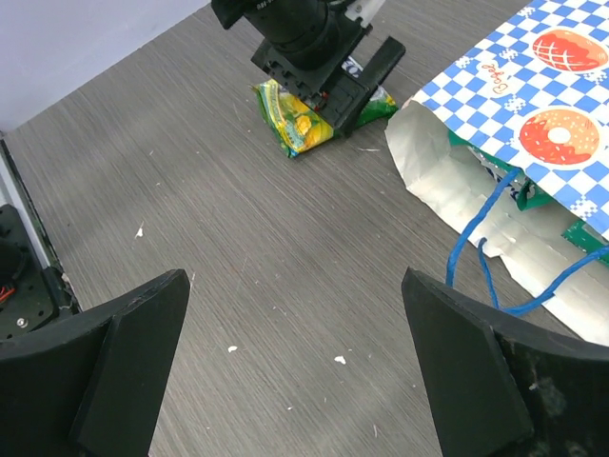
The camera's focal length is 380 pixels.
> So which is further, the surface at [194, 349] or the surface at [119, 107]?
the surface at [119, 107]
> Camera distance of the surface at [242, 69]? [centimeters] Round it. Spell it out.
fifty-five centimetres
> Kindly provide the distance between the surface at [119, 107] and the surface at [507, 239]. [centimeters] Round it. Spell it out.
fifty-five centimetres
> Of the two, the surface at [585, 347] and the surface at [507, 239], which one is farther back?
the surface at [507, 239]
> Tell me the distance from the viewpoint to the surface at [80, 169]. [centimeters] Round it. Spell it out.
fifty-two centimetres
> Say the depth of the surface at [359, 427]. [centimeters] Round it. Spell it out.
thirty-two centimetres
